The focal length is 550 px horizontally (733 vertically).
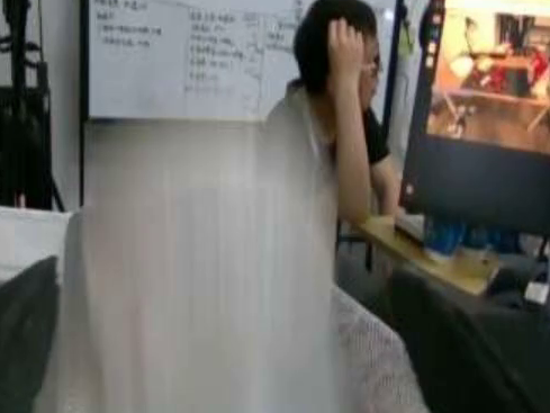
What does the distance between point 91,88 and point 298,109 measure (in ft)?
3.482

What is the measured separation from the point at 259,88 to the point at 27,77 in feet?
3.657

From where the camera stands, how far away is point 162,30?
2.350 m

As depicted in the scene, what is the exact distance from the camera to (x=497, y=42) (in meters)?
1.210

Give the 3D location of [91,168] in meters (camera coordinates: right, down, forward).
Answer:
(-0.856, -0.138, 2.462)

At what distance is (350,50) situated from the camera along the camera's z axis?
1.461 m

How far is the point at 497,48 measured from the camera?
47.69 inches

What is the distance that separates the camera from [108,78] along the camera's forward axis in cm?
229.5

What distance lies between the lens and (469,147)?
1.242m

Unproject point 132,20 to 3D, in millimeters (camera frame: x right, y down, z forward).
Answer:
(-609, -591, 2292)

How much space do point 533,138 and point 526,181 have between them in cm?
6.6

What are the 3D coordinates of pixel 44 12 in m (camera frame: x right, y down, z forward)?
(-0.978, -0.622, 2.234)

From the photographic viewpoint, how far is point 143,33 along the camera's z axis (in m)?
2.320

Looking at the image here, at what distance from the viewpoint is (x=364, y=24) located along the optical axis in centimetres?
151.7

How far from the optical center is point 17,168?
5.894 feet
